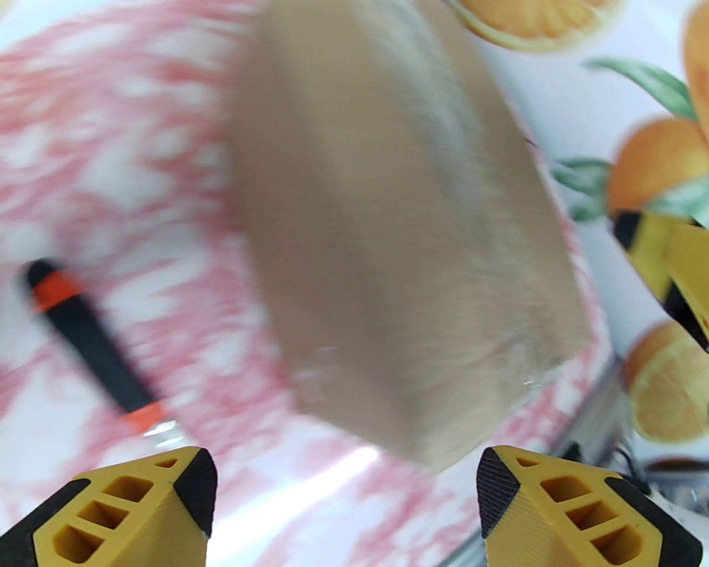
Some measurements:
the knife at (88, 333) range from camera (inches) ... 7.8
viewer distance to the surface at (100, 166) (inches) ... 9.1
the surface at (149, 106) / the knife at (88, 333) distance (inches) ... 7.6
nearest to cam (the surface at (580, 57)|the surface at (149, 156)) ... surface at (149, 156)
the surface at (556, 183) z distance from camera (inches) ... 20.4
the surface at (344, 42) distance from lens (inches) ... 5.4
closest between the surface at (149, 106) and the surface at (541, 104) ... surface at (149, 106)
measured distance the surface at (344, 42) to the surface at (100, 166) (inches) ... 8.4
